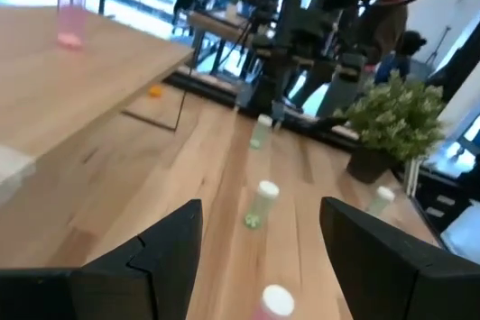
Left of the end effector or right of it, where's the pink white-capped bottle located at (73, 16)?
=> left
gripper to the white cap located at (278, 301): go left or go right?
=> right
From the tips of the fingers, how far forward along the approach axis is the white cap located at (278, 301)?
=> around 8.2 cm
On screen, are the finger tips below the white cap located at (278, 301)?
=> no
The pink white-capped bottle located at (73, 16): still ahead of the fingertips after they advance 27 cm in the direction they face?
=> no
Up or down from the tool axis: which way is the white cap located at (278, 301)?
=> down
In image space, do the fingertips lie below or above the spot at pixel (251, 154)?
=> below
